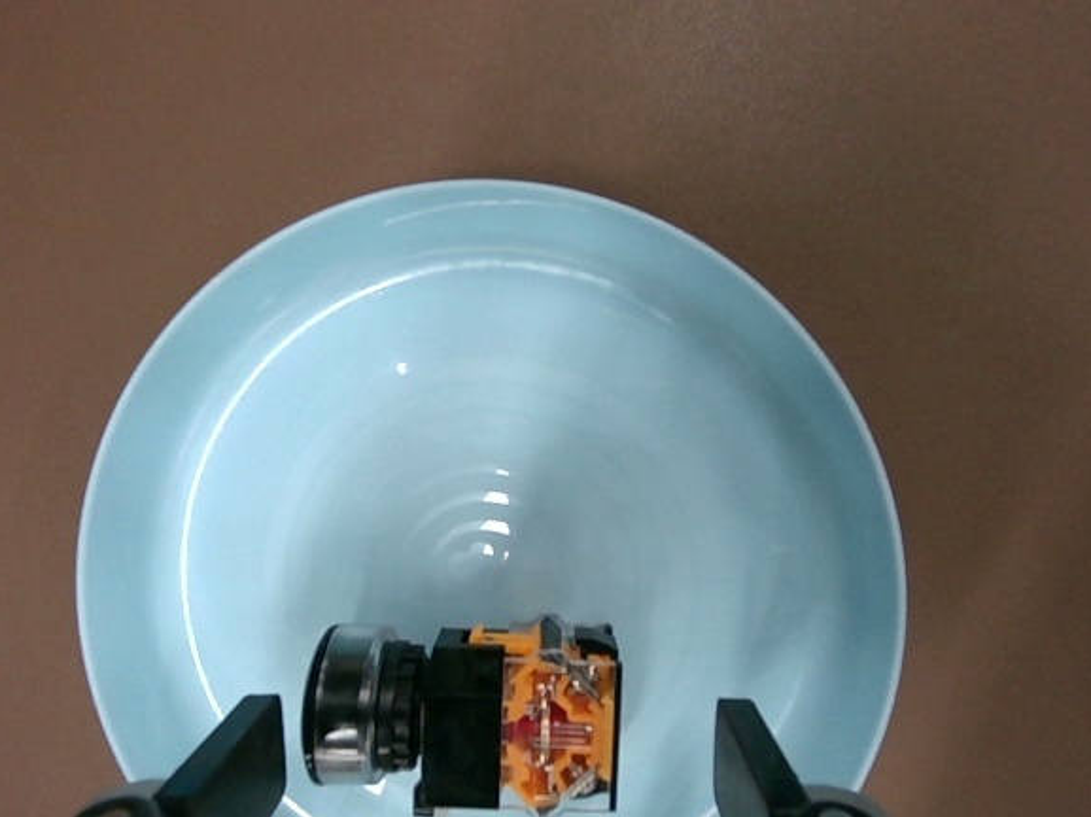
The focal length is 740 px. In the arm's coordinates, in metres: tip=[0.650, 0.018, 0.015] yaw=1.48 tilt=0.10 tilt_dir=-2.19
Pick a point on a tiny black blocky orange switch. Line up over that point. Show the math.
Tiny black blocky orange switch: at (467, 719)
Spot straight below the gripper: (498, 739)
Offset right in the picture ≈ -0.005 m
Offset up in the picture ≈ 0.010 m
Picture right, in the arm's axes = (cos(yaw), sin(yaw)) = (cos(1.48), sin(1.48)) = (0.091, 0.996)
Picture up, in the arm's axes = (-sin(yaw), cos(yaw)) = (-0.996, 0.091)
Move = offset right × picture right + offset up × picture up = -0.005 × (0.091, 0.996) + 0.010 × (-0.996, 0.091) = (-0.010, -0.004) m
Goal = tip + move = (0.650, 0.018) + (-0.010, -0.004) = (0.640, 0.014) m
Length of the move = √((-0.010)² + (-0.004)²) = 0.011 m
Lined up before the move (within 0.02 m)? 0.011 < 0.02, so yes
